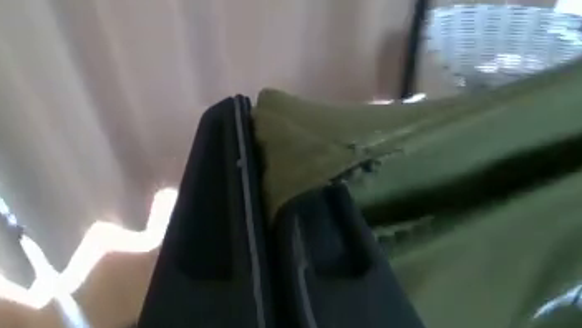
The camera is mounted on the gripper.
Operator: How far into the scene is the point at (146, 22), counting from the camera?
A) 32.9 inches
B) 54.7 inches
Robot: A
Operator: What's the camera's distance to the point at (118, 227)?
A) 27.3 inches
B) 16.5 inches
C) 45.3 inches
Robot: C
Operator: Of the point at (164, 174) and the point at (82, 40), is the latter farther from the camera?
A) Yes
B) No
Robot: B
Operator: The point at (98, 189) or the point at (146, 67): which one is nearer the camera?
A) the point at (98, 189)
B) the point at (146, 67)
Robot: B
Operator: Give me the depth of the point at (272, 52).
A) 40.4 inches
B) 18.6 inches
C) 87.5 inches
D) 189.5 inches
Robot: A
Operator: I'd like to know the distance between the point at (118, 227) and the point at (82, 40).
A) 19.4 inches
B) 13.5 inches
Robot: A
